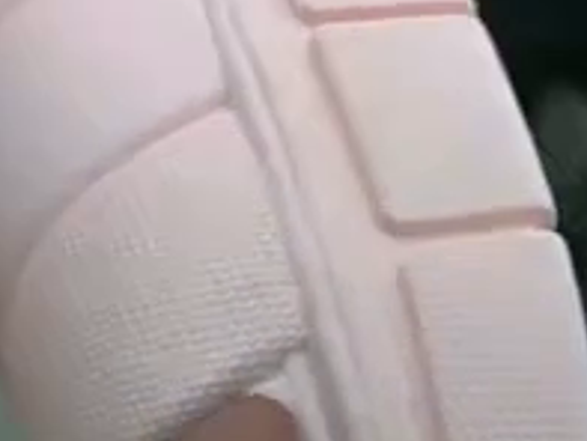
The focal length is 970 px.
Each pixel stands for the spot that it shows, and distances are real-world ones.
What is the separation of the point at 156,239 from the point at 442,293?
27mm

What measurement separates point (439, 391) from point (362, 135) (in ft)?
0.076

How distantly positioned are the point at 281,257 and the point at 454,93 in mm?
21

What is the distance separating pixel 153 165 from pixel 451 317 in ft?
0.102

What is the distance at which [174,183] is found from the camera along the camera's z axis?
0.090 metres

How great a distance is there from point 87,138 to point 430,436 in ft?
0.142

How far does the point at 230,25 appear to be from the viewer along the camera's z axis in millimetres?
92

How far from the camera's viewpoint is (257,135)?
87 millimetres

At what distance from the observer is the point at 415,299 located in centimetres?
8.0

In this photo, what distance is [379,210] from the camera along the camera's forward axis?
0.271 ft

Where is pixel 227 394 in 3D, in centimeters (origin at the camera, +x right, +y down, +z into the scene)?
(-0.6, 1.5, 8.5)

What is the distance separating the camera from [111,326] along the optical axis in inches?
3.57

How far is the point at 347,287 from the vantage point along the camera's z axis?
0.081 m

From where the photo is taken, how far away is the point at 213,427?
3.44 inches

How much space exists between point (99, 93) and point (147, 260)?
17 millimetres

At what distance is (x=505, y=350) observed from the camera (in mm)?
79

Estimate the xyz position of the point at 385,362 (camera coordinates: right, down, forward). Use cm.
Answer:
(0.8, 1.2, 7.8)

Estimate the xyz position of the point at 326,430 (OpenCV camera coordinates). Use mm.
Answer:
(3, 18, 80)
